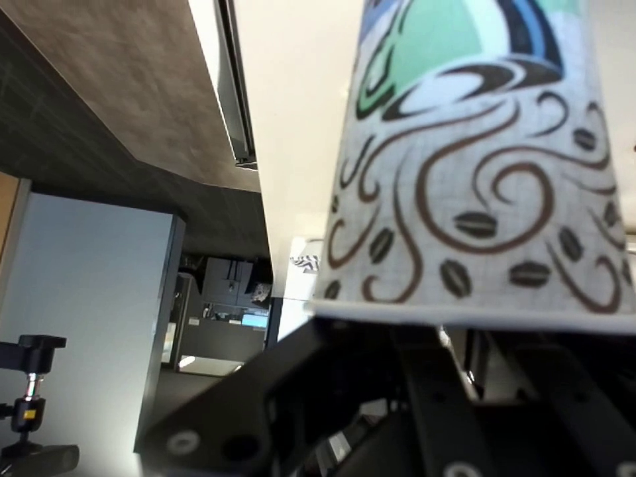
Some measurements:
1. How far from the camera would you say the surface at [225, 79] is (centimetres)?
39.9
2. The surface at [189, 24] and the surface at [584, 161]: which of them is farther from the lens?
surface at [189, 24]
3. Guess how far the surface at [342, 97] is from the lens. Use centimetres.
27.6
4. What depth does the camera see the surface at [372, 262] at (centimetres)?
10.0
